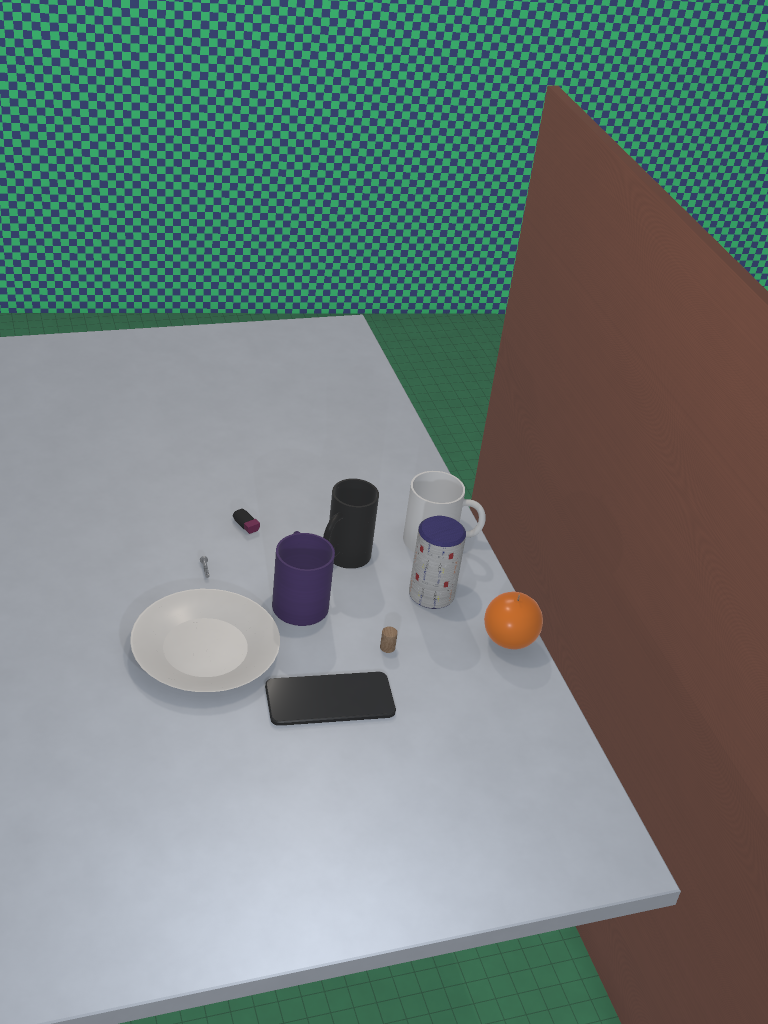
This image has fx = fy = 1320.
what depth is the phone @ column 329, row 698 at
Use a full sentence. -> In this image, the depth of the phone @ column 329, row 698 is roughly 1.70m.
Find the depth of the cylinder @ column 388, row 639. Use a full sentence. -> The distance from the camera to the cylinder @ column 388, row 639 comes out to 1.77m.
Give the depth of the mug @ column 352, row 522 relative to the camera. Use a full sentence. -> Seen from the camera, the mug @ column 352, row 522 lies at a depth of 1.86m.
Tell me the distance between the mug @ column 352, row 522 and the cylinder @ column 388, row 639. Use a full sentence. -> Taking depth into account, the mug @ column 352, row 522 and the cylinder @ column 388, row 639 are 0.19m apart.
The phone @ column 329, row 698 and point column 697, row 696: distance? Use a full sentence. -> The segment joining the phone @ column 329, row 698 and point column 697, row 696 has a length of 0.65m.
